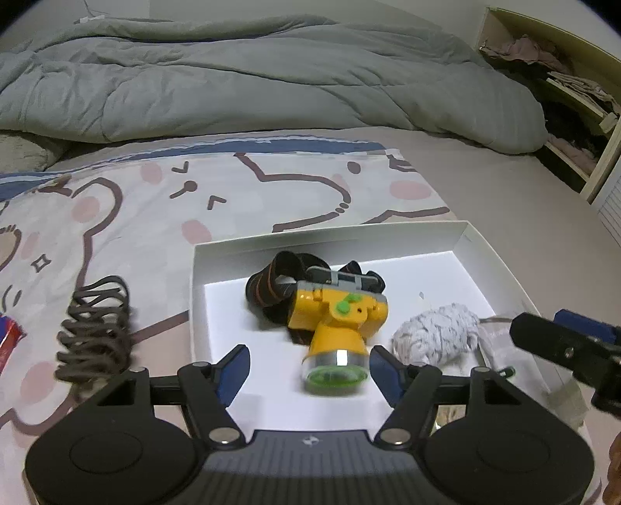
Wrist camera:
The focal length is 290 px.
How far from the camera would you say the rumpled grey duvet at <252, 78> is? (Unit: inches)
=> 18.4 in
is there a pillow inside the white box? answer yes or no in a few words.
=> no, there isn't one
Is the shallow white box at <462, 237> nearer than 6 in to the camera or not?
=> no
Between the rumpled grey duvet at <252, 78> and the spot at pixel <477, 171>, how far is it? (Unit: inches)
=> 21.2 in
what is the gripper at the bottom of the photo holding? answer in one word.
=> nothing
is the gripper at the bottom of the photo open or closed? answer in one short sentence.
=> the gripper is open.
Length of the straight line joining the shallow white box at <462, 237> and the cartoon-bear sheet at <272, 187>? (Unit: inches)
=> 9.8 in
